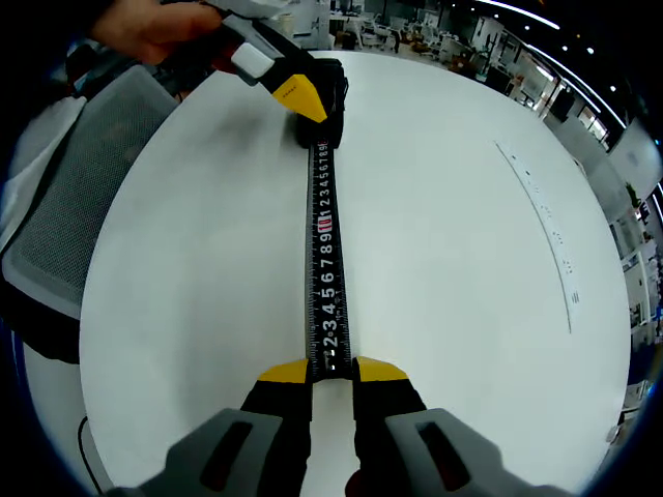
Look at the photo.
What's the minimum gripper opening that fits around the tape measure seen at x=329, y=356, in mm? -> 22 millimeters
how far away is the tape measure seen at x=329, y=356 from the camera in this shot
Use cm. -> 11.4 centimeters
